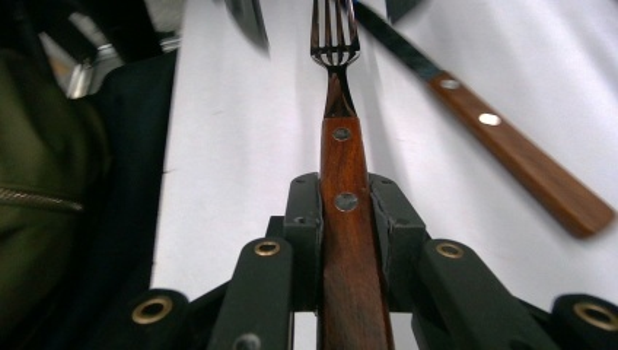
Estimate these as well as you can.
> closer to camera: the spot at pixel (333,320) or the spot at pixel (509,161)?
the spot at pixel (333,320)
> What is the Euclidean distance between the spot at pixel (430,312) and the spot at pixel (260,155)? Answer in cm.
12.3 cm
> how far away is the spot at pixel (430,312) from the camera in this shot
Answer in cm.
6.6 cm
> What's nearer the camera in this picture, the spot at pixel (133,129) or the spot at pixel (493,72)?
the spot at pixel (493,72)
